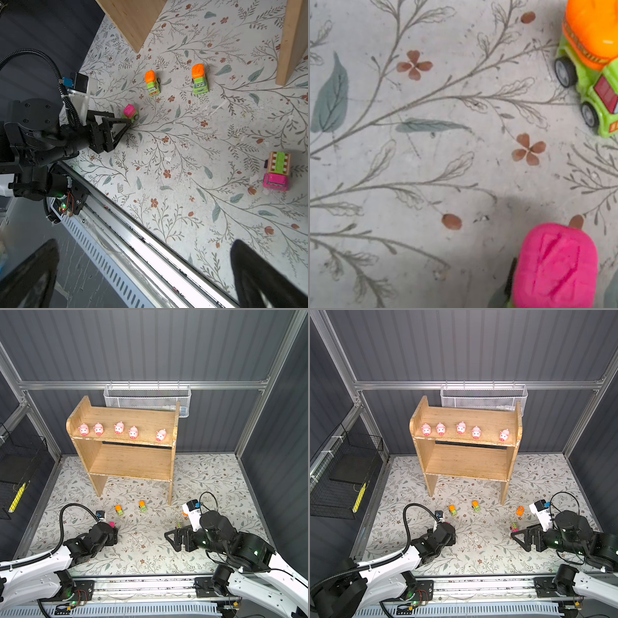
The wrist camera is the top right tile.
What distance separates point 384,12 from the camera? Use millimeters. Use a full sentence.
The depth of point 384,12 is 181 mm.
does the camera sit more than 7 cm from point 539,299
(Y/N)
Y.
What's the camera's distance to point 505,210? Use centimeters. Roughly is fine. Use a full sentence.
The camera sees point 505,210 at a depth of 14 cm.
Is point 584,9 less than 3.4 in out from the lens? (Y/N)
N.
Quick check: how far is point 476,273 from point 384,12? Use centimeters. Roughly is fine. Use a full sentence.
Measured point to point, point 476,273 and point 384,12 are 12 cm apart.
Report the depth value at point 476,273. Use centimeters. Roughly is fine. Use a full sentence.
The camera sees point 476,273 at a depth of 13 cm.
